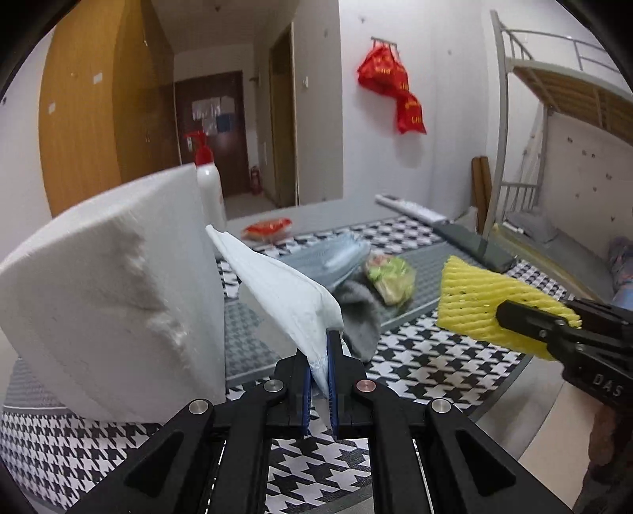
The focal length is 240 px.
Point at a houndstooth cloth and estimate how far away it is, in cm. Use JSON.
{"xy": [435, 368], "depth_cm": 18.9}
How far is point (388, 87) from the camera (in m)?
1.052
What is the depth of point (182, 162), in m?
2.957
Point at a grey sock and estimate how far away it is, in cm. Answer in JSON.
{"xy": [362, 316], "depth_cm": 22.8}
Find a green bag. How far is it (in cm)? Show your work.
Position in the image: (390, 279)
Endpoints: (374, 287), (408, 264)
Apparent span = √((408 − 374)² + (287 − 264)²) = 41 px
Physical span ≈ 4.8 cm
Depth = focal length × physical span ÷ apparent span = 240 × 4.8 ÷ 41 = 28.1 cm
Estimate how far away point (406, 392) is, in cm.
17.3
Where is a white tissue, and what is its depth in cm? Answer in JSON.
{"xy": [277, 285], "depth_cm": 11.4}
